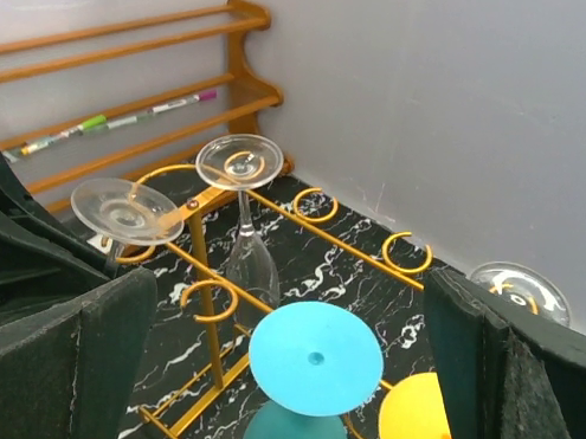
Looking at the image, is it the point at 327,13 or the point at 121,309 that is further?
the point at 327,13

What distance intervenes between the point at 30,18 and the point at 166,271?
0.403 metres

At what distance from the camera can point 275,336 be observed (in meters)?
0.267

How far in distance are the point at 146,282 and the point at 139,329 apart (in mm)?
14

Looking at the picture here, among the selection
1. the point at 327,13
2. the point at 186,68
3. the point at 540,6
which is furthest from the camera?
the point at 186,68

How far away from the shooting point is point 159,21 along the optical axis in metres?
0.771

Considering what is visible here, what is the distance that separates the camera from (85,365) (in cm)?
10.2

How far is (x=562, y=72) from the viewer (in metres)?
0.576

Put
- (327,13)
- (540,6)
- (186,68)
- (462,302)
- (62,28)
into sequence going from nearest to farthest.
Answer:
1. (462,302)
2. (540,6)
3. (62,28)
4. (327,13)
5. (186,68)

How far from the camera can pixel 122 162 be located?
80.0 centimetres

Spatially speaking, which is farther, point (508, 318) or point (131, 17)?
point (131, 17)

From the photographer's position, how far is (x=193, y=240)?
37.7cm

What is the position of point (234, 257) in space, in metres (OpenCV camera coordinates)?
(-0.055, 0.037, 0.451)

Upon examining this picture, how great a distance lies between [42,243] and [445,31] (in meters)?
0.583

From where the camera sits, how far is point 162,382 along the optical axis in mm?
597

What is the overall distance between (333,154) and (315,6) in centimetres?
26.0

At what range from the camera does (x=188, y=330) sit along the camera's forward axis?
0.659 meters

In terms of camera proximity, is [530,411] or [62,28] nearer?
[530,411]

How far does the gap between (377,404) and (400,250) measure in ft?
0.979

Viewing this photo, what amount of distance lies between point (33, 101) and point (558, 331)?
78.8cm

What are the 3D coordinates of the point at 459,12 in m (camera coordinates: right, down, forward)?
(0.229, -0.284, 0.626)

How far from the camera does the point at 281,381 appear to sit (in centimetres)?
24.7

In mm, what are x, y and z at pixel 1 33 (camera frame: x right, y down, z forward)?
(-390, -249, 641)
